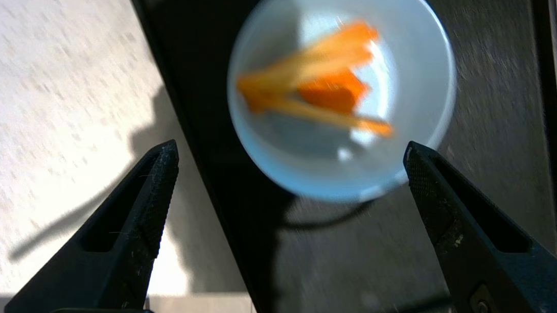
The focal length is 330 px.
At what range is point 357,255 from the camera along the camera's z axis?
0.852 ft

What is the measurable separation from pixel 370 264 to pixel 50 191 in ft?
0.809

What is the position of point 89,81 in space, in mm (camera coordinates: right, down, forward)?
(-127, -51, 220)

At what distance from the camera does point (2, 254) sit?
0.776ft

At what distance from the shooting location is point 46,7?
20.9 cm

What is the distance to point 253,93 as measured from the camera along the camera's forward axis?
0.190 m

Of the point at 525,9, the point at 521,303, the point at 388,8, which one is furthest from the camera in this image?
the point at 525,9

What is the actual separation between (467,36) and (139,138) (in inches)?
9.31

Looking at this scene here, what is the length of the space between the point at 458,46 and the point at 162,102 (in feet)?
0.677

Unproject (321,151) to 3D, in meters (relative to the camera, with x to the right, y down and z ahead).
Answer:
(0.027, -0.003, 0.218)

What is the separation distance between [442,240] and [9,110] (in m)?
0.265

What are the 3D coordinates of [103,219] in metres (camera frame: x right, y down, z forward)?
(-0.046, 0.017, 0.086)

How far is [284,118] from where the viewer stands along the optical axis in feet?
0.710

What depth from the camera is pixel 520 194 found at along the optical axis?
26.2cm

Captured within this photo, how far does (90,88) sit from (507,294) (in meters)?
0.243

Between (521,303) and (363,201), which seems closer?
(521,303)

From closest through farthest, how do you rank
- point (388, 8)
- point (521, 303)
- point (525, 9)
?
point (521, 303), point (388, 8), point (525, 9)

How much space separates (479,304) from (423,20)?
15.6 cm

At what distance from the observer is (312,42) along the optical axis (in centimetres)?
20.8

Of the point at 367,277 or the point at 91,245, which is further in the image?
the point at 367,277

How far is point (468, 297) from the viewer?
8.8 cm

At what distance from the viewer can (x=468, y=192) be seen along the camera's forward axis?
0.100 metres

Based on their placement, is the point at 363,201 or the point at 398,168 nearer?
the point at 398,168
